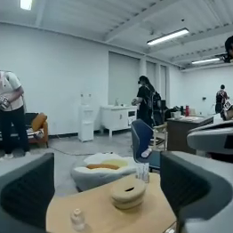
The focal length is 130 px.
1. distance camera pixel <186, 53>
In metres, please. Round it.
Roughly 4.86 metres from the viewpoint.
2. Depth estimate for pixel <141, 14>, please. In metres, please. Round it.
Maybe 2.29 metres.
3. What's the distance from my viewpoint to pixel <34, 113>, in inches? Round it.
111 inches from the camera.
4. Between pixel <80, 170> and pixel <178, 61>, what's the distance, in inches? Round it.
Somewhere around 219 inches.
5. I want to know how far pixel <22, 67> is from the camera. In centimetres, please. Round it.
It's roughly 254 centimetres from the lens.
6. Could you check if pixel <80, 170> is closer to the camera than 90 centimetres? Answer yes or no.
no
